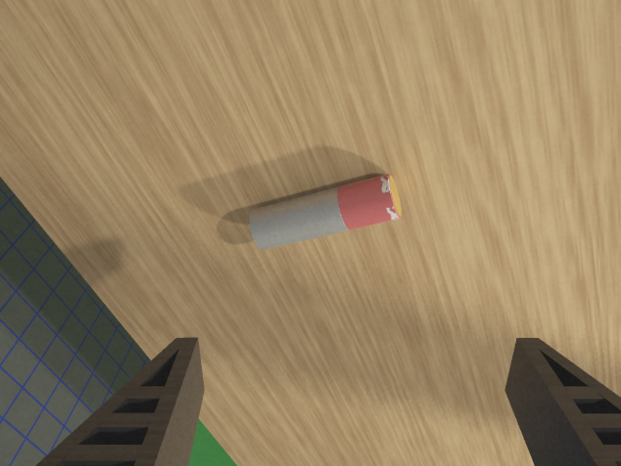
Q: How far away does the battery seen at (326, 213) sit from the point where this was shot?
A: Around 24.0cm.
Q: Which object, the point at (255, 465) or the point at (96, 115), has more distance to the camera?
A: That would be the point at (255, 465).
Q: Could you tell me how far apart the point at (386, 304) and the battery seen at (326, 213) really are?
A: 8.5cm
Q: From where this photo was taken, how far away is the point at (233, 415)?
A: 39.0cm from the camera.
